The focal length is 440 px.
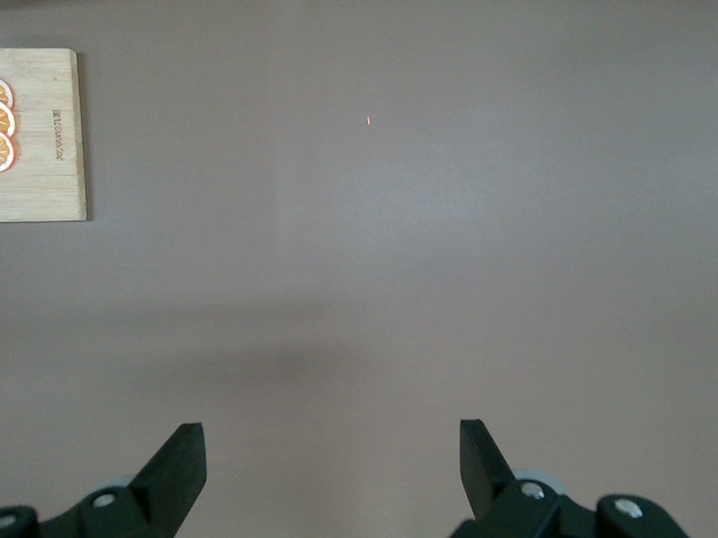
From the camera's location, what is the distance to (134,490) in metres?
0.111

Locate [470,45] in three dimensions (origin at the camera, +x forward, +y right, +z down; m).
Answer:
(0.631, 0.159, -0.330)

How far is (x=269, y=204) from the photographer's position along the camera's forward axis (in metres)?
0.644

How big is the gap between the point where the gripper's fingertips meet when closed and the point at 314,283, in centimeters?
49.5

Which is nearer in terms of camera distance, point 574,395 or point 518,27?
point 518,27

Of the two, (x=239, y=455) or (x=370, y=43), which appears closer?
(x=370, y=43)

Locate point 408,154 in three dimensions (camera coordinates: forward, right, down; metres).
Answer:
(0.641, 0.070, -0.172)

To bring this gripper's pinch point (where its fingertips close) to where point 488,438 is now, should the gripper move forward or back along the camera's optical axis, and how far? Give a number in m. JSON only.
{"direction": "back", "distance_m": 0.032}

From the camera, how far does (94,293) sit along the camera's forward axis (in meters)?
0.649

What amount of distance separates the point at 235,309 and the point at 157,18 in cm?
43.8

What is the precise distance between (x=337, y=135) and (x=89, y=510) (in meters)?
0.596

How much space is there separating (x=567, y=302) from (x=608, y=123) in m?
0.274

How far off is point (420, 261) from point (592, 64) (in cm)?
38.7

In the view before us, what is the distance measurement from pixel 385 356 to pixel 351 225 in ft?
0.675

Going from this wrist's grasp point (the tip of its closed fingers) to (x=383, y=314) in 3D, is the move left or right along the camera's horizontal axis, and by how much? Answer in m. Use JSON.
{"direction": "right", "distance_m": 0.043}

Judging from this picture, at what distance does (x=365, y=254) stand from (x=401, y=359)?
169mm

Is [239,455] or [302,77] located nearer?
[302,77]

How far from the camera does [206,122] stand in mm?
633

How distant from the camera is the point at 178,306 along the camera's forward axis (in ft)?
2.142

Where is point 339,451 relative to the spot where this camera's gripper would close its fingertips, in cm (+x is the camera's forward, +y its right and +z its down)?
(51.0, -2.4, 22.1)

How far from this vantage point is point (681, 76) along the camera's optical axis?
0.638 meters

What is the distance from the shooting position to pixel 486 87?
636 millimetres

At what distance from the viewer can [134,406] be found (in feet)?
2.176

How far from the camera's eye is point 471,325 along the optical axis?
26.06 inches

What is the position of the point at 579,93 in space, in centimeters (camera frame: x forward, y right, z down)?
(63.8, 32.3, -26.3)
